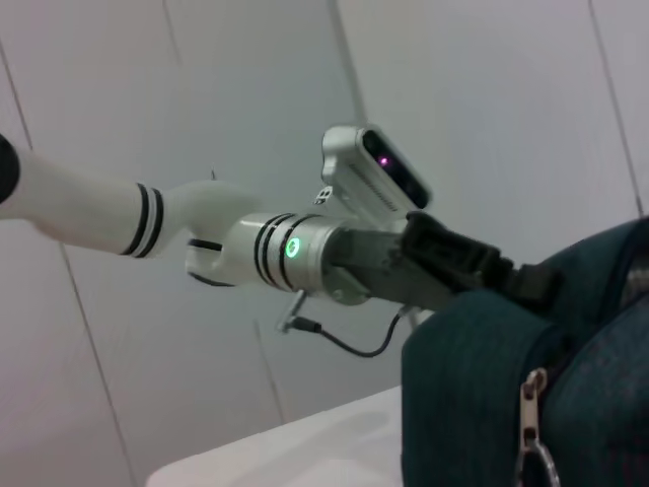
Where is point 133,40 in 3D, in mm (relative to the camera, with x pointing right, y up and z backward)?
(-417, 432, -1304)

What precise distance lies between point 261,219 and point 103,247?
0.404 ft

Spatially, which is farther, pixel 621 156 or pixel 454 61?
pixel 454 61

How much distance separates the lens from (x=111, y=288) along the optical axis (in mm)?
1299

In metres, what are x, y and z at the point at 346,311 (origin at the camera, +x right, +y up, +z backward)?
(0.033, -0.149, -1.373)

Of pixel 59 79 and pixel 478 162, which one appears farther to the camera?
pixel 59 79

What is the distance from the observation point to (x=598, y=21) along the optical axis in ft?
2.03

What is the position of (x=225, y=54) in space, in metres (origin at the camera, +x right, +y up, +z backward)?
(-0.229, 0.414, -1.336)

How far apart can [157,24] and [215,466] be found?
1003mm

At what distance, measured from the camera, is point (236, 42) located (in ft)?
4.39

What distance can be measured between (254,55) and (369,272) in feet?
3.52

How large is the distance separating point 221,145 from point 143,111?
6.88 inches

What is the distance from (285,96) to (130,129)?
1.106 ft

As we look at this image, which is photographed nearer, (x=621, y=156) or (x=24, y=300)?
(x=621, y=156)

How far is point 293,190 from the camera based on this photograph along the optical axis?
4.458 feet

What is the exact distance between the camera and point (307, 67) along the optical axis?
53.65 inches

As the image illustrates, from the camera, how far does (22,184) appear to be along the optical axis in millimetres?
418

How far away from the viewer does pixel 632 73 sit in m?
0.60

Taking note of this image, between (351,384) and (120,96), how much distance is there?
31.46 inches

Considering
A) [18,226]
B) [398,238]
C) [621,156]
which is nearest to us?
[398,238]

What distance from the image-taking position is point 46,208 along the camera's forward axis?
0.44m

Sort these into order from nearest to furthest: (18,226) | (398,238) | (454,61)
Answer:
1. (398,238)
2. (454,61)
3. (18,226)

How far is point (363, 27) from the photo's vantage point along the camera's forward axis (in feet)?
3.98
